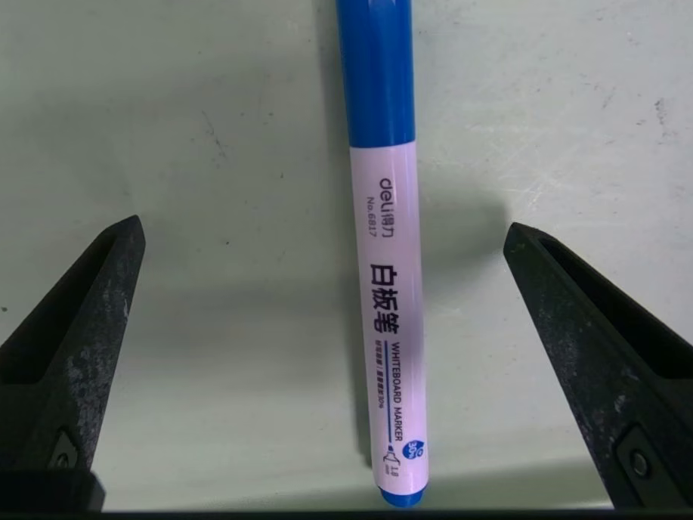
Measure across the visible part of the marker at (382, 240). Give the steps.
Actual size: about 1.5 cm
Edge pixels: (358, 242), (419, 238)
Size in the image = sqrt((419 - 358)^2 + (242 - 238)^2) = 61 px
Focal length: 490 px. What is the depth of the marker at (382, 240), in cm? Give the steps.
Distance = focal length * actual size / size in the image = 490 * 1.5 / 61 = 12.0 cm
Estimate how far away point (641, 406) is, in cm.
7.4
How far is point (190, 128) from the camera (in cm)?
12.3
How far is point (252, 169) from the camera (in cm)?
12.6
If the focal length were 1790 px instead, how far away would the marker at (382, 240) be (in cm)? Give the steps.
Distance = focal length * actual size / size in the image = 1790 * 1.5 / 61 = 44.0 cm
